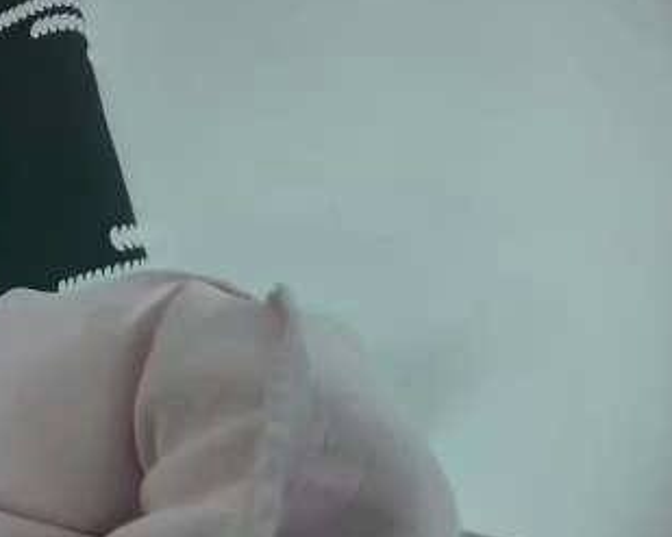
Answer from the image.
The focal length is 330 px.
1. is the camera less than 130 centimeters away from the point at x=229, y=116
Yes
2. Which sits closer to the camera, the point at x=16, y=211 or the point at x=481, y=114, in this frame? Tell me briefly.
Should be the point at x=16, y=211.
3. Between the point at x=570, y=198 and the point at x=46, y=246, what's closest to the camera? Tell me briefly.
Should be the point at x=46, y=246.
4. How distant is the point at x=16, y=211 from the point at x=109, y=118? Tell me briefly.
It's about 24.6 centimeters.
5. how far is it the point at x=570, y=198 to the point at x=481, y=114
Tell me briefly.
Close to 27.3 centimeters.
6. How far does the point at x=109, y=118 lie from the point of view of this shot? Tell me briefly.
I'd say 54.9 centimeters.
